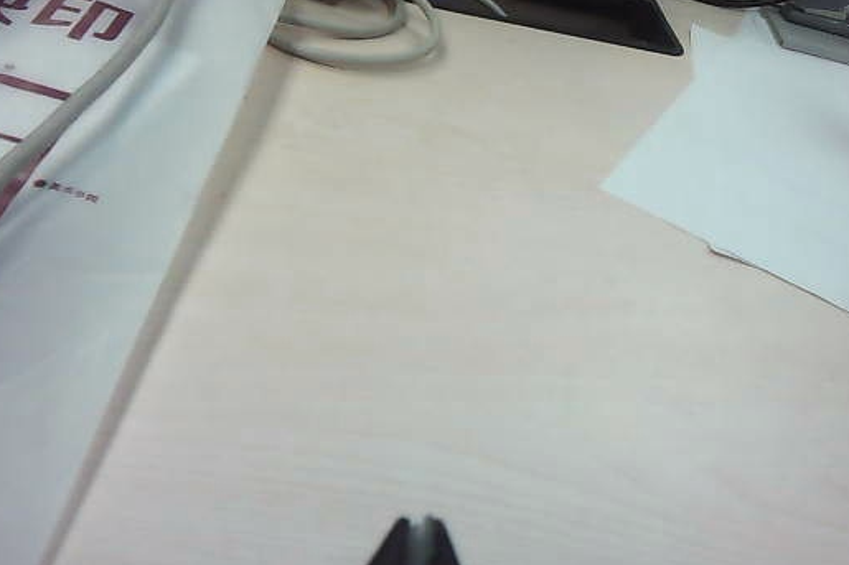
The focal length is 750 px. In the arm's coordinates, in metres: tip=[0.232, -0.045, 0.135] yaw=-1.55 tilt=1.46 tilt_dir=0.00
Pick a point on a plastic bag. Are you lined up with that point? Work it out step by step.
Plastic bag: pixel (51, 165)
Going straight down, the gripper lands: below the picture
Offset right in the picture ≈ -0.138 m
Offset up in the picture ≈ 0.179 m
Picture right, in the arm's axes = (cos(yaw), sin(yaw)) = (cos(-1.55), sin(-1.55)) = (0.021, -1.000)
Picture up, in the arm's axes = (-sin(yaw), cos(yaw)) = (1.000, 0.021)
Move = offset right × picture right + offset up × picture up = -0.138 × (0.021, -1.000) + 0.179 × (1.000, 0.021) = (0.176, 0.142) m
Goal = tip + move = (0.232, -0.045) + (0.176, 0.142) = (0.408, 0.097) m
Length of the move = √(0.176² + 0.142²) = 0.226 m
Lined up (within 0.02 m)? 0.226 ≥ 0.02, so no
